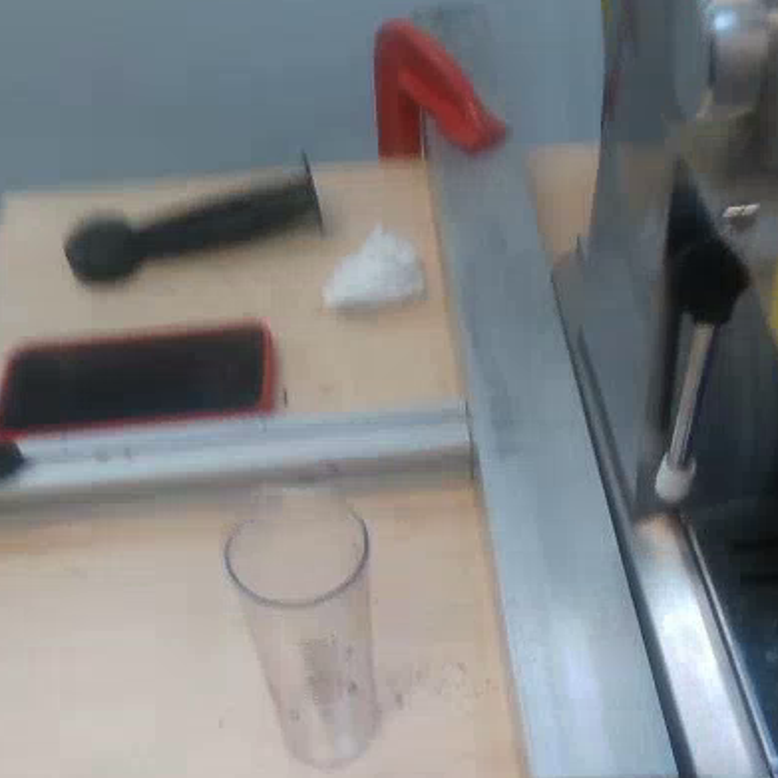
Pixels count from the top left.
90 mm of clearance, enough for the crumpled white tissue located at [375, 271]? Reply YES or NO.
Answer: YES.
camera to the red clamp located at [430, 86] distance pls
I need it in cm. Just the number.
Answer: 70.8
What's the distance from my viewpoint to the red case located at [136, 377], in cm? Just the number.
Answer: 63.5
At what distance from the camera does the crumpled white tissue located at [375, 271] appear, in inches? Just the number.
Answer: 26.3
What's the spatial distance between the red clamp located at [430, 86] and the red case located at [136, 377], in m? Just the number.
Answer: 0.246
